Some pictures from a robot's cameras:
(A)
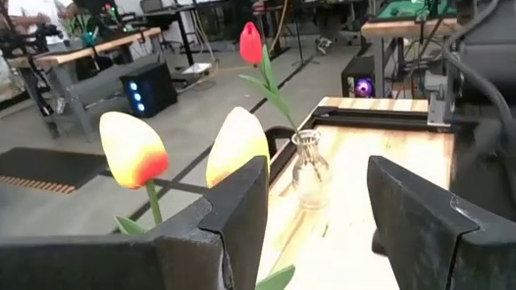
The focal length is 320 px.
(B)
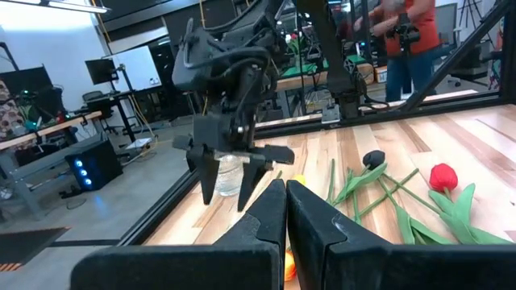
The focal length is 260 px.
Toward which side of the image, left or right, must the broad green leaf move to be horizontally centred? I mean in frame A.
right
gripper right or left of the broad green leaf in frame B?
left
